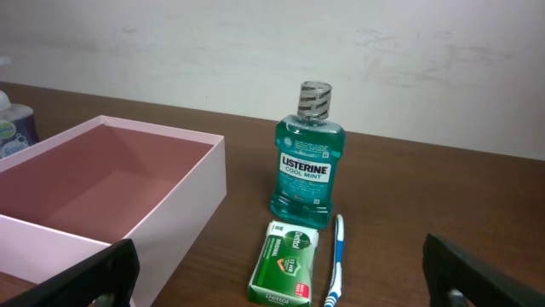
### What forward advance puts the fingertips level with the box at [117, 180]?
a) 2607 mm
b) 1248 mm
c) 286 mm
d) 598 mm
c) 286 mm

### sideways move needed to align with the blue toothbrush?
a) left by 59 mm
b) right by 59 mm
b) right by 59 mm

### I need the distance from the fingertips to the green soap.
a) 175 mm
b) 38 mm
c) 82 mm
a) 175 mm

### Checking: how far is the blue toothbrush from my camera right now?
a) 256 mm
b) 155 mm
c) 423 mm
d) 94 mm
a) 256 mm

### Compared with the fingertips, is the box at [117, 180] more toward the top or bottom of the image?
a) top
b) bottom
a) top

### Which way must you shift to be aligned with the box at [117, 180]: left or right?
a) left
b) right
a) left

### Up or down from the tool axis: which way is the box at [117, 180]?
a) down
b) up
a) down

